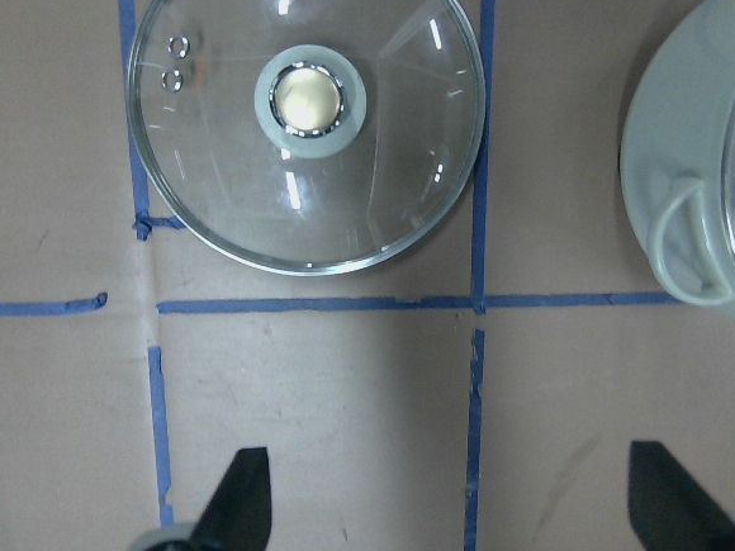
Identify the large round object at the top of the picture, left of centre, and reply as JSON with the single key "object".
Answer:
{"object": "glass lid"}
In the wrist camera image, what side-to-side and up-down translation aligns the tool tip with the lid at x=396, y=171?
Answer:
Left 0.6 inches / up 3.3 inches.
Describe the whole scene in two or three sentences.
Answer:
A flat beige-grey surface is marked into a grid with strips of blue tape. A clear glass lid with a metal rim and a pale knob lies at the top, and part of a pale pot with a looped handle shows at the right edge. Dark gripper fingers poke into view along the bottom.
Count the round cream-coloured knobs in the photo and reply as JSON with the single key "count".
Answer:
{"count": 1}
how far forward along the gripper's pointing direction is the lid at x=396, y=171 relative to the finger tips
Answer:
10.6 inches.
